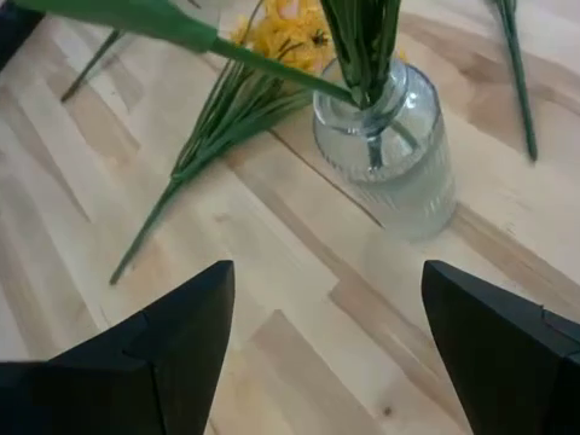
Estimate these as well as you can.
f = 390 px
Tell me whether the jaws would still fall short of the ribbed vase @ (387, 144) once pushed 10 cm along their axis. Write 1 for yes and 0 for no. -> 0
sideways offset the ribbed vase @ (387, 144) vs gripper
[centimeters] -> right by 2.1
